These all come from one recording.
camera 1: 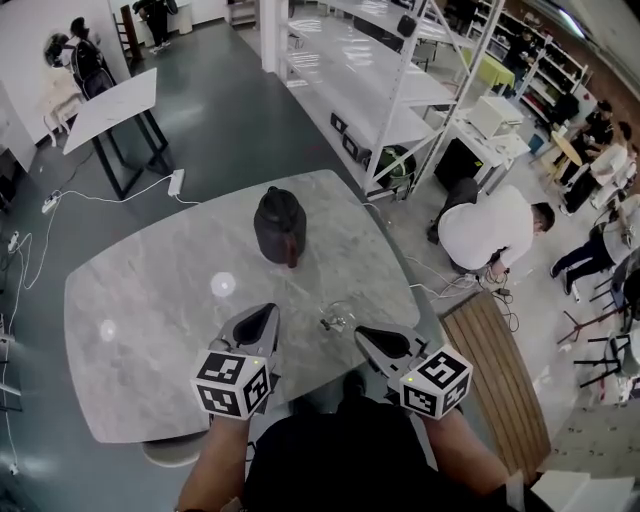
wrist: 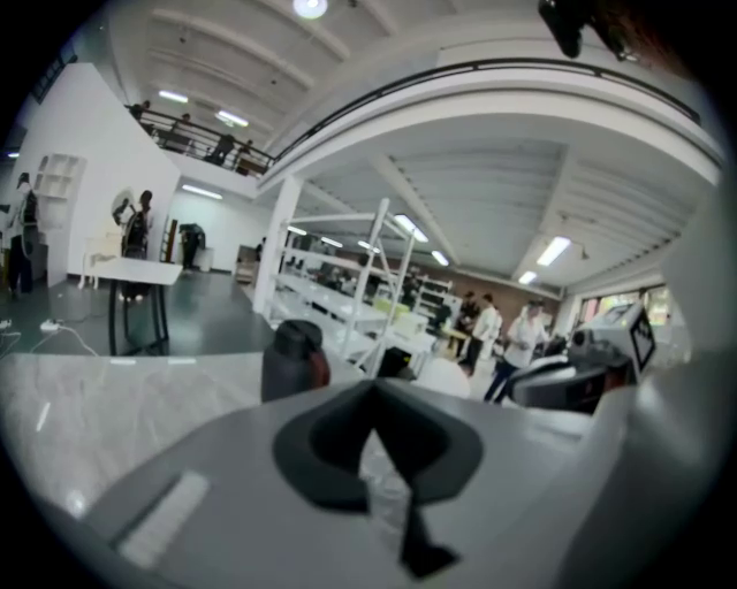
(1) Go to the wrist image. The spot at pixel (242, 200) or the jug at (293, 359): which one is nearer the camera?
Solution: the jug at (293, 359)
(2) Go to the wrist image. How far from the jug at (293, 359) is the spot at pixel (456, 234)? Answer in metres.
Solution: about 4.15 metres
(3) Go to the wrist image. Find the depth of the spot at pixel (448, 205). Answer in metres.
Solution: about 2.52 metres
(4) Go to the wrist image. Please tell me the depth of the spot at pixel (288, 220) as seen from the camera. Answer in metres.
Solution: about 2.29 metres
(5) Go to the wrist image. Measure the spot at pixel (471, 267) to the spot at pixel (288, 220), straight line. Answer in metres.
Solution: about 5.67 metres
